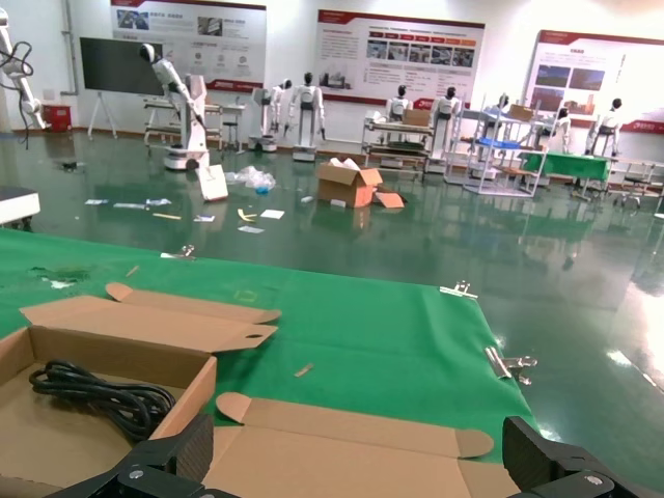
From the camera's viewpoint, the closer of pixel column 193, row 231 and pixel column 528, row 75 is pixel column 193, row 231.
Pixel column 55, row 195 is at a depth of 3.82 meters.
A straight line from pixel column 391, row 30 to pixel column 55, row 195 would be 4.99 meters long.
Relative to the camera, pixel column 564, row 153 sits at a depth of 5.76 meters.
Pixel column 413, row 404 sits 0.49 meters from the camera.
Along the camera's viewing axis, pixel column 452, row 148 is 6.22 meters out.
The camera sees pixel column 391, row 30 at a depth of 6.03 meters.
